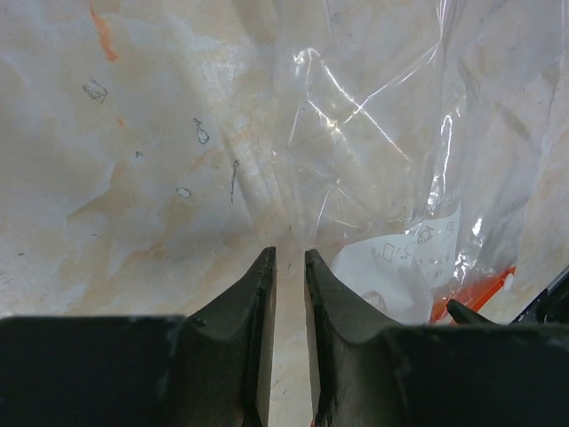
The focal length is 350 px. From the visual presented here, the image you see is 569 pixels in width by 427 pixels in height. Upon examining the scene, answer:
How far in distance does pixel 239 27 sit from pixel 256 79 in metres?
0.02

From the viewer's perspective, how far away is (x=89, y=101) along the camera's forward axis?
115 millimetres

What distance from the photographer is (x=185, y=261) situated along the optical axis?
0.493 ft

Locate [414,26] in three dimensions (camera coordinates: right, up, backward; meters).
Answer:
(0.063, 0.095, -0.174)

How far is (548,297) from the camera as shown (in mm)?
373

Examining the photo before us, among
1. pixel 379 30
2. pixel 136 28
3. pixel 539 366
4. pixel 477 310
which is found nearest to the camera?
pixel 539 366

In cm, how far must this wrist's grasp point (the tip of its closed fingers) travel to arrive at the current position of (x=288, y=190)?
3.5

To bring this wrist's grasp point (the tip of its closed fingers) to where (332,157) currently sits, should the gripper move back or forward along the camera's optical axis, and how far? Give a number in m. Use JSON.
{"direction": "forward", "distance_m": 0.024}

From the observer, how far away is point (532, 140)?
264mm

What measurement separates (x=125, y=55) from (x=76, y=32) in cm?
1.5

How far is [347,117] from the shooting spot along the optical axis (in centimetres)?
17.0

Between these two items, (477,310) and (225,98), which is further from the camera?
(477,310)

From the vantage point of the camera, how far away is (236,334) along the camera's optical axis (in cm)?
6.1

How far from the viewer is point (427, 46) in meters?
0.18

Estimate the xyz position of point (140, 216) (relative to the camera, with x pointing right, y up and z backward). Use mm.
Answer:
(-58, -1, -135)

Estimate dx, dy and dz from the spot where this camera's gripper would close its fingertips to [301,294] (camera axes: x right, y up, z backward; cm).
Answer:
(0.6, -2.5, -4.2)

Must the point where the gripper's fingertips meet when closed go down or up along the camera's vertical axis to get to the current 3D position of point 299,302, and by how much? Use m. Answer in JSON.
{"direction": "down", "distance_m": 0.029}

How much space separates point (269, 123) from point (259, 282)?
0.246 feet

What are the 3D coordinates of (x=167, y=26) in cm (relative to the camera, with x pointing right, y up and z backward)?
(-4.2, 6.5, -12.0)

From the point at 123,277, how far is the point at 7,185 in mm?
51

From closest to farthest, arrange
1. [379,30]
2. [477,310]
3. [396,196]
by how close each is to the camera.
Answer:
[379,30], [396,196], [477,310]

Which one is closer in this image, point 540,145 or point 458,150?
point 458,150

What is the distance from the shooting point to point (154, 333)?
0.110ft

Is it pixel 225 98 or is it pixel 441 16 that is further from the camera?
pixel 441 16

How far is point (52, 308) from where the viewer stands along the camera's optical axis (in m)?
0.13

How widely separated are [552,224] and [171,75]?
363 mm

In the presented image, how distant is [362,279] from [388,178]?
0.06m
